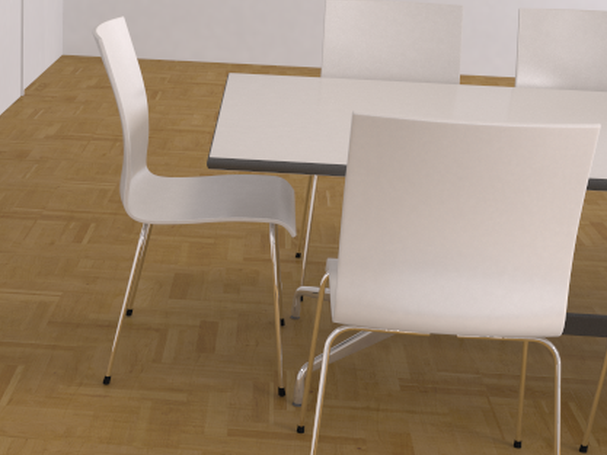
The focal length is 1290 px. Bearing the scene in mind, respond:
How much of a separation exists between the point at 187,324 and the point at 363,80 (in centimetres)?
96

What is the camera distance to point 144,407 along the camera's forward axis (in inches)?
132

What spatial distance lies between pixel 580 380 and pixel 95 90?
4.55m

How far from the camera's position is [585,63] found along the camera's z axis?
453 centimetres

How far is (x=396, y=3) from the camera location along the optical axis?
453 centimetres

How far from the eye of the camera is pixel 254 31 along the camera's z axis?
349 inches

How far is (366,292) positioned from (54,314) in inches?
61.1

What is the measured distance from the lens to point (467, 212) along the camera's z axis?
2.62 meters

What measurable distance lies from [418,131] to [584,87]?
85.5 inches

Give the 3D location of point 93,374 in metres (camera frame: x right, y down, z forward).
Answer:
(-0.58, 0.41, 3.53)

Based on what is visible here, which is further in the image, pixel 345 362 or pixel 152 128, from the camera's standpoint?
pixel 152 128

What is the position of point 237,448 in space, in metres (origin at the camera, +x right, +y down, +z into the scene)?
(-0.16, 0.54, 3.16)

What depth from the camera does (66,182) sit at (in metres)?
5.52

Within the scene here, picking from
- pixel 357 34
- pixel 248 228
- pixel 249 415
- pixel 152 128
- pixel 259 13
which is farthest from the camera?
pixel 259 13

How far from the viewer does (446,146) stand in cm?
253

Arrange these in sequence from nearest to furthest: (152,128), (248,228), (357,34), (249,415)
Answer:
(249,415)
(357,34)
(248,228)
(152,128)

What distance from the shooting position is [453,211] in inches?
103

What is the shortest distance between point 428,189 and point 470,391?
1.17m

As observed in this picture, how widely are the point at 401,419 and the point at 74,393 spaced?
0.86m

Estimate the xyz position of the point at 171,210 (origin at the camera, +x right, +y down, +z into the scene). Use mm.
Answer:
(-358, -47, 3469)

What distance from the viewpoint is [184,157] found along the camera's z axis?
610cm

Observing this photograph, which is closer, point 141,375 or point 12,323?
point 141,375

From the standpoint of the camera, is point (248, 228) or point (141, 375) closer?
point (141, 375)
